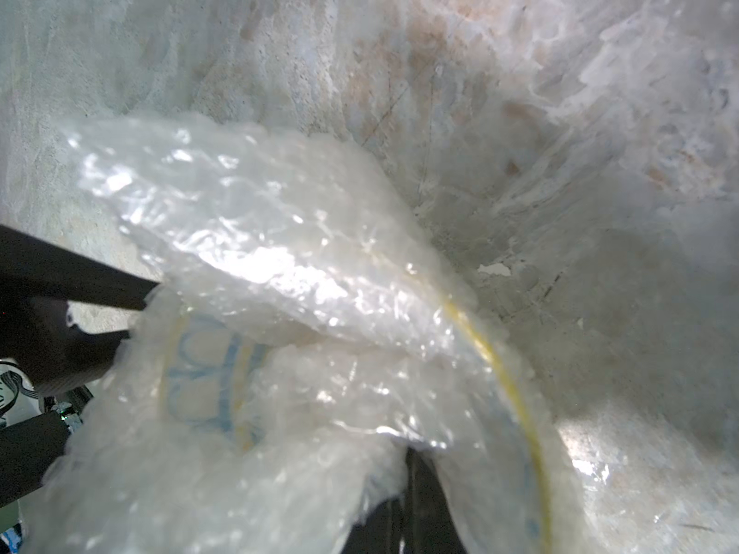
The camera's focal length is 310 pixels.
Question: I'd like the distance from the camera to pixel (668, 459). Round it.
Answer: Pixel (668, 459) sits about 0.09 meters away.

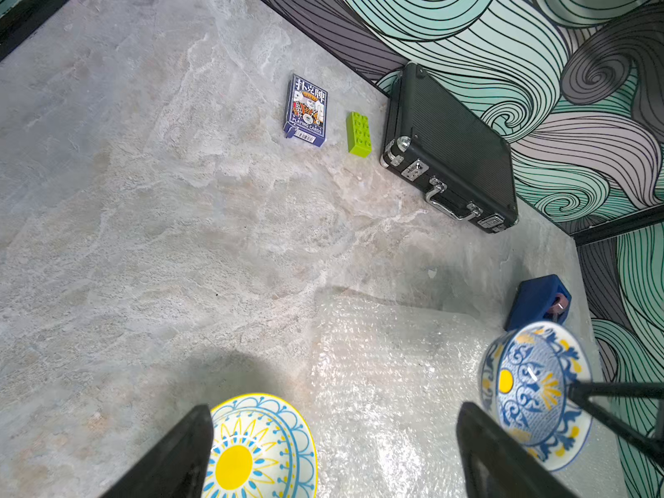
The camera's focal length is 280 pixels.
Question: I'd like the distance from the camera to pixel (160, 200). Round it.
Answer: Pixel (160, 200) sits about 0.29 meters away.

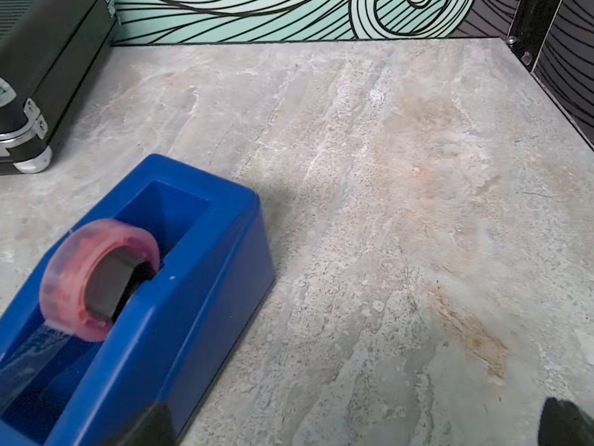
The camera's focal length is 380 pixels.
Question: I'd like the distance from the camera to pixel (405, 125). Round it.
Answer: Pixel (405, 125) sits about 0.32 meters away.

